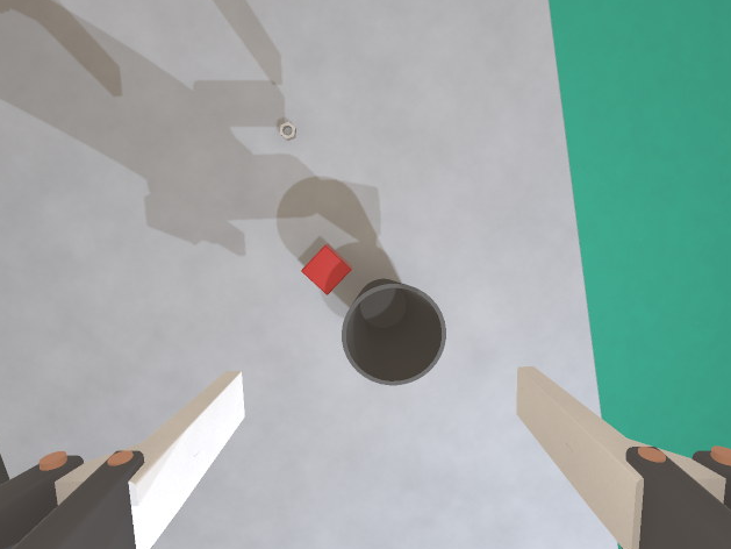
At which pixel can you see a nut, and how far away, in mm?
(287, 126), 311 mm

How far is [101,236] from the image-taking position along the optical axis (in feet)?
1.059

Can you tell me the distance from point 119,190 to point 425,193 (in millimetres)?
278

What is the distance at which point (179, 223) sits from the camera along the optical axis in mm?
323

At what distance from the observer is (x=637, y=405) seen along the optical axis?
1.350 meters

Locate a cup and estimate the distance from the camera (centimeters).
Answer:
(393,333), 32.0 centimeters

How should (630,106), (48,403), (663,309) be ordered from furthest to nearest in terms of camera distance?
(663,309) > (630,106) > (48,403)

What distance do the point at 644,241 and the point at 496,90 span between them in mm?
1302

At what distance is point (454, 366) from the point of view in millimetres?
347

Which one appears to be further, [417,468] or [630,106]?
[630,106]

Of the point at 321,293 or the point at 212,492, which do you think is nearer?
the point at 321,293

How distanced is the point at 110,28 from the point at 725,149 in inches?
69.36

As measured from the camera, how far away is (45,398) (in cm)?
34.0

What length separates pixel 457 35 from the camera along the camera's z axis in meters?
0.310

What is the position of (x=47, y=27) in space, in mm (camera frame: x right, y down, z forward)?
(-271, -210, 300)

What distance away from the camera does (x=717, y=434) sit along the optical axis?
1.374 meters

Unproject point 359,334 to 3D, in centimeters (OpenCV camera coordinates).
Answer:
(-0.5, 4.9, 28.9)

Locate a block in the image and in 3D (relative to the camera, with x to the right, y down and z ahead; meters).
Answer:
(327, 269), at (-0.033, -0.004, 0.301)

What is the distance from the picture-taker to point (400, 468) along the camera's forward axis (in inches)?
14.14

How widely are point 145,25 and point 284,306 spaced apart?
0.269 metres
